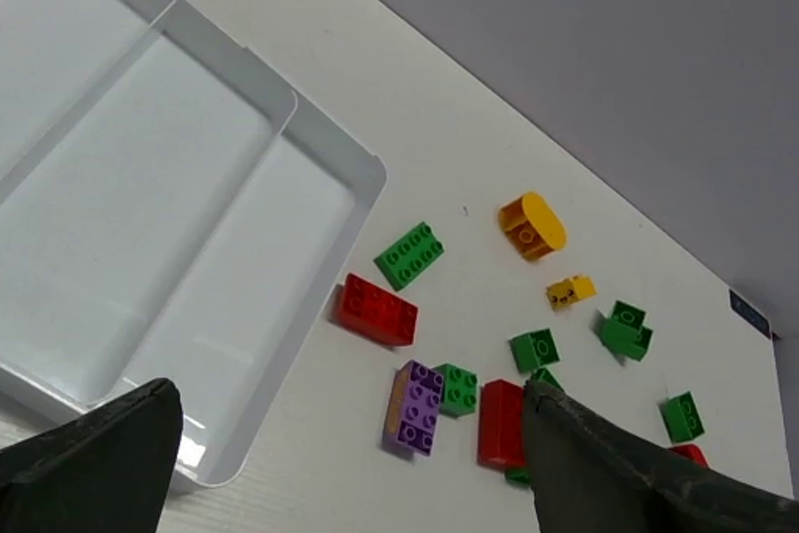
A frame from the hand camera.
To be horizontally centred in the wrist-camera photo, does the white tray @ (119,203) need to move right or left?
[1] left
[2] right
2

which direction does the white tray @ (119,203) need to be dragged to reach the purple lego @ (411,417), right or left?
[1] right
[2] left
1

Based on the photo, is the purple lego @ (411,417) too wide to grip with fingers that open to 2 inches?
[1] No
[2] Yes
1

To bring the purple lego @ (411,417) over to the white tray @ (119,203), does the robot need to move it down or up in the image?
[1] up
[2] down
1

